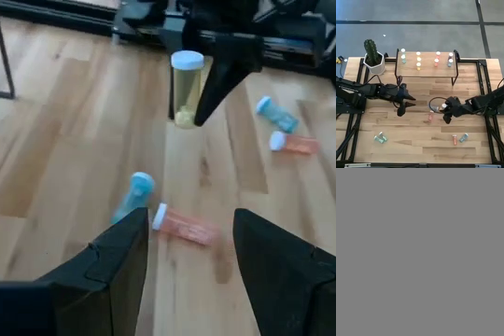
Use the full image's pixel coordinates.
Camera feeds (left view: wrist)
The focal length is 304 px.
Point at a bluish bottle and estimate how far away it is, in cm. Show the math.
Location: (134, 191)
Edges: (124, 196), (146, 206)
Size in the image = sqrt((146 - 124)^2 + (206 - 196)^2) = 24 px
Actual size: about 2.5 cm
Depth = focal length * actual size / size in the image = 304 * 2.5 / 24 = 31.7 cm
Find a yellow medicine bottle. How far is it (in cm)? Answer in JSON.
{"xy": [186, 89], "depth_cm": 26.4}
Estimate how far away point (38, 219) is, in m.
0.294
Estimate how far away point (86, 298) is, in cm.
4.2
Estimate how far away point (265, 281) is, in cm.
8.1
